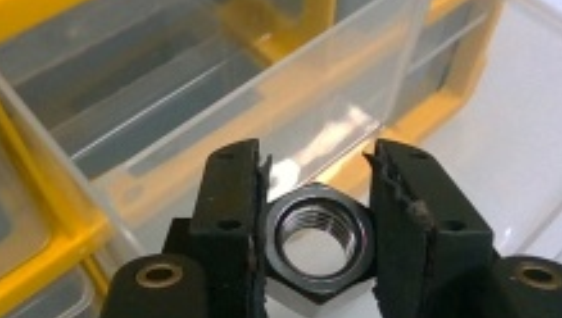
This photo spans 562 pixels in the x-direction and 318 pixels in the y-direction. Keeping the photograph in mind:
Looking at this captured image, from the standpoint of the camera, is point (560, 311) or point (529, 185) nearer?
point (560, 311)

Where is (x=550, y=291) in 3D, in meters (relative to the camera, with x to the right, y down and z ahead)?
(0.033, 0.016, 0.070)

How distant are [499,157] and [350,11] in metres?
0.194

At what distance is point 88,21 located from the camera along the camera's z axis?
0.546 feet

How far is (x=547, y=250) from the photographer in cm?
31.3

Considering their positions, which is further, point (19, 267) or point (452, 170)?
point (452, 170)

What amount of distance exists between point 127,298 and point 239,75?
0.174m

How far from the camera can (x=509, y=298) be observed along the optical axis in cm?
6.8

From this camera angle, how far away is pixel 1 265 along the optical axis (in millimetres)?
174

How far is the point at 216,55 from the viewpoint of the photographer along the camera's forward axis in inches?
9.00

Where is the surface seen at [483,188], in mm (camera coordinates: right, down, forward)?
(122, 18, 340)

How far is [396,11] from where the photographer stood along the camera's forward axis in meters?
0.160

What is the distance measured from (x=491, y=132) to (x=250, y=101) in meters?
0.267

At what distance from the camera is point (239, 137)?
0.504 ft

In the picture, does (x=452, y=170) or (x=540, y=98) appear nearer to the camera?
(x=452, y=170)

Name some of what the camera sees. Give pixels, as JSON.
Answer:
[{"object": "nut", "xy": [314, 250]}]

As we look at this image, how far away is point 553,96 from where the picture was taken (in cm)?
38.8
